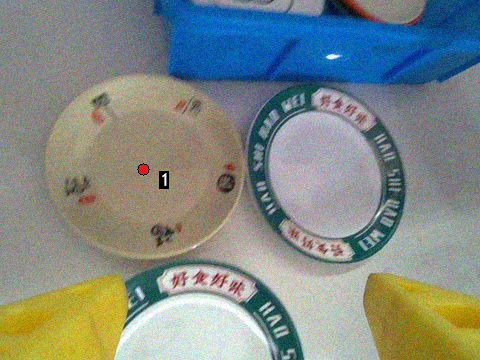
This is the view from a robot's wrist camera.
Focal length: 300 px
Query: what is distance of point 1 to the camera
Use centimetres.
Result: Its depth is about 24.4 cm.
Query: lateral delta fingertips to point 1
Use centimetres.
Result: Close to 8.3 cm left.
